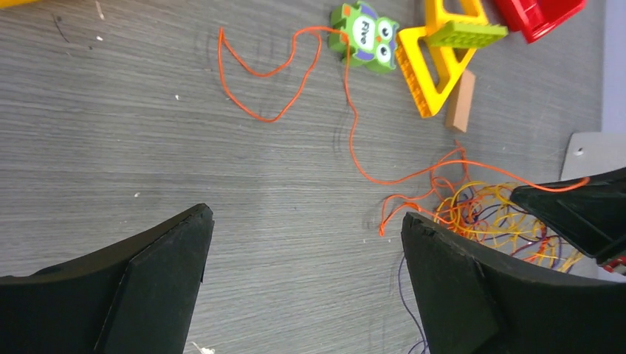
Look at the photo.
the wooden block depth along approach from the fingertips:
22.4 centimeters
the wooden block left-right relation to gripper:
Right
